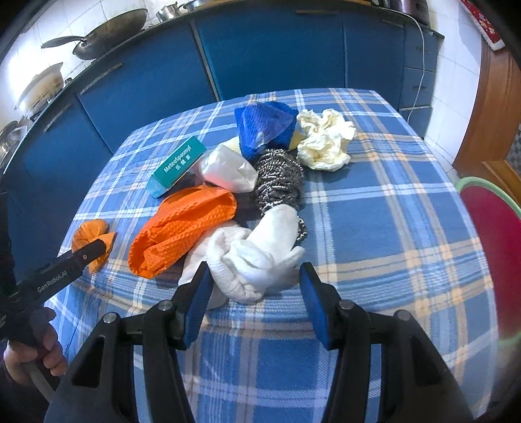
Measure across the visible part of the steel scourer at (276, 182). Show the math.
Actual size ≈ 3.6 cm
Edges: (256, 181), (303, 184)
Apparent size = sqrt((303 - 256)^2 + (184 - 181)^2) = 47 px
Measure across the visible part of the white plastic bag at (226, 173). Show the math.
Actual size ≈ 2.6 cm
Edges: (221, 187), (236, 152)
Apparent size = sqrt((236 - 221)^2 + (187 - 152)^2) = 38 px
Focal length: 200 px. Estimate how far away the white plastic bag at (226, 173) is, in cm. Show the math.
Distance = focal length * actual size / apparent size = 200 * 2.6 / 38 = 13.7 cm
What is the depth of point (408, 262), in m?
0.112
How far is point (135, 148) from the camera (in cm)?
33.4
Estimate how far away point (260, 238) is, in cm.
11.8
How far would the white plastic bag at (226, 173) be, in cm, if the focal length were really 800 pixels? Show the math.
Distance = focal length * actual size / apparent size = 800 * 2.6 / 38 = 54.7 cm
